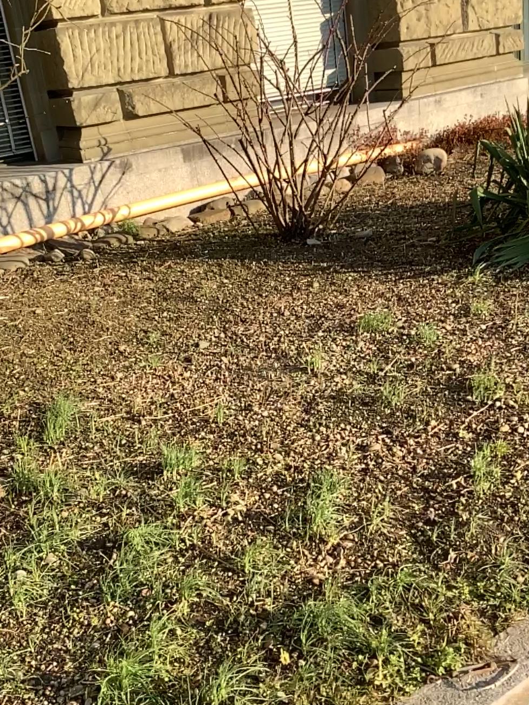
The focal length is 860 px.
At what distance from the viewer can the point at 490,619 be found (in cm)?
210

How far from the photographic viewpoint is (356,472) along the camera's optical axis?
2.84 metres

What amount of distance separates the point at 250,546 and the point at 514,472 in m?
0.91

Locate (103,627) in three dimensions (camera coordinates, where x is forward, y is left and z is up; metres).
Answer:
(2.24, 0.42, -0.72)

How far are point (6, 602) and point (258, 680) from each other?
792mm

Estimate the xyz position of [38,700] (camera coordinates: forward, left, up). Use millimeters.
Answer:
(2036, 535, -826)

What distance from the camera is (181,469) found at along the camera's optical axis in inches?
114

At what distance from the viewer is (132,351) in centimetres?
408

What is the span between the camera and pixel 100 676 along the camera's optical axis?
6.75ft

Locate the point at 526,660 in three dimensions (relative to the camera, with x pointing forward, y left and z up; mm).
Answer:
(1962, -612, -718)

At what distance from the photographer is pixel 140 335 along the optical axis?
428 cm

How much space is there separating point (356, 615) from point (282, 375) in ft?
5.46

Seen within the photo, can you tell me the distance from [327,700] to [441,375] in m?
1.87

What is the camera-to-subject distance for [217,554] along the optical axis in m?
2.45

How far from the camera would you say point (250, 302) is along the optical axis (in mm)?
4654

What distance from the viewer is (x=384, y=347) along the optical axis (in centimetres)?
390
